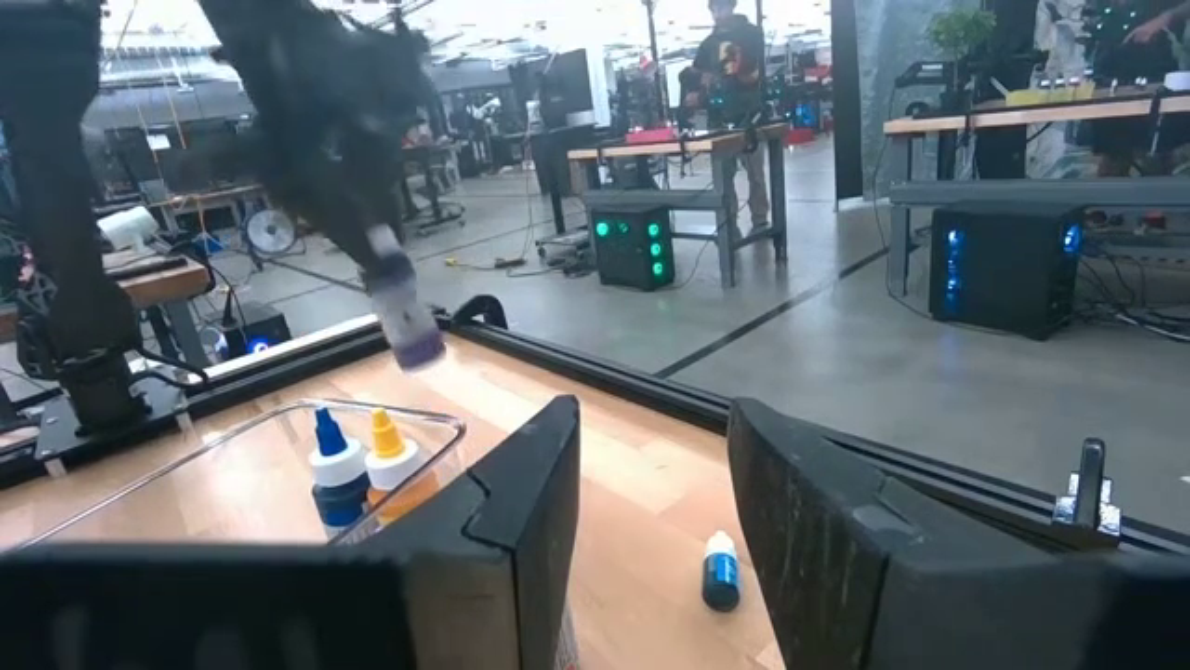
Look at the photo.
Which way does the small bottle at (720, 566) slide in the picture if it's pulled away from the blue bottle at (337, 458), right or left?
Right.

Taking error as where the robot ended minus where it should be, in image x increasing rightward: if it should be at the small bottle at (720, 566) but ended at the blue bottle at (337, 458), is the error positive or negative?
Negative.

